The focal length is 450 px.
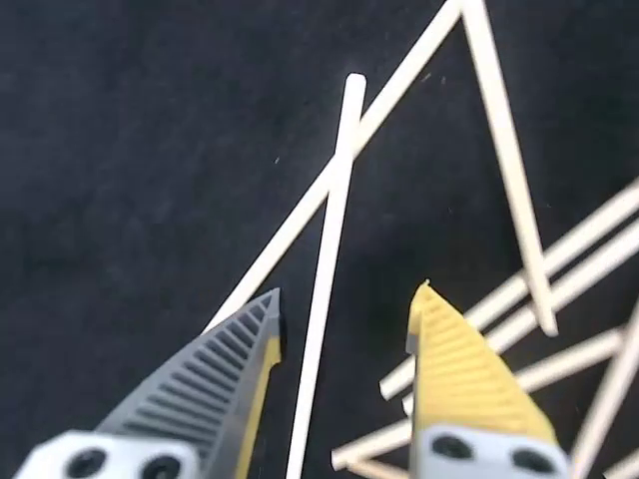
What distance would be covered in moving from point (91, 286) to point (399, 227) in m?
0.111

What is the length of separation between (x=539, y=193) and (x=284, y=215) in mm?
89

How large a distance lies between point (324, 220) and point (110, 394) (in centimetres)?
10.6

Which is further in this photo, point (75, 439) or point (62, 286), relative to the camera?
point (62, 286)

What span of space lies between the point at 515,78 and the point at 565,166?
1.38 inches

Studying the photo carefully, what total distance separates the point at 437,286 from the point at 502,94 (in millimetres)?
69

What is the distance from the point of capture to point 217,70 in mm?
143

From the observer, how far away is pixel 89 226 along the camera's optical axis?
15.6 centimetres

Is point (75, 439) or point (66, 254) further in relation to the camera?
point (66, 254)

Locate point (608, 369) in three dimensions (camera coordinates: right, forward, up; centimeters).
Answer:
(11.8, 17.8, -5.4)

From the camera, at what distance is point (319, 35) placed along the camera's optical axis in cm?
14.2

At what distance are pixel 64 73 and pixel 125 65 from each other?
0.019 m

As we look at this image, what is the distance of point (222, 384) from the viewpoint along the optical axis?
0.306 feet

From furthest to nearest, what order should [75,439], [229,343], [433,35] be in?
[433,35] > [229,343] > [75,439]

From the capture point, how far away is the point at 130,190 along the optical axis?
0.153m

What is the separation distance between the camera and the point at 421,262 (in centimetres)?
16.3

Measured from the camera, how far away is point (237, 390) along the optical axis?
0.303ft

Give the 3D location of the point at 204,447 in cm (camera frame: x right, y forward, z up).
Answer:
(-1.8, 7.7, -3.6)

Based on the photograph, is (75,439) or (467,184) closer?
(75,439)

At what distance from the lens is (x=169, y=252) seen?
0.159 meters

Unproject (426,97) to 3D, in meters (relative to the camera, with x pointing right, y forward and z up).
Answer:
(0.038, 0.148, 0.044)

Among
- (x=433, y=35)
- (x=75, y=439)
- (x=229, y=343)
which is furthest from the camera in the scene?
(x=433, y=35)

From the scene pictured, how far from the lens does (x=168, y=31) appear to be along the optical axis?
0.460 feet
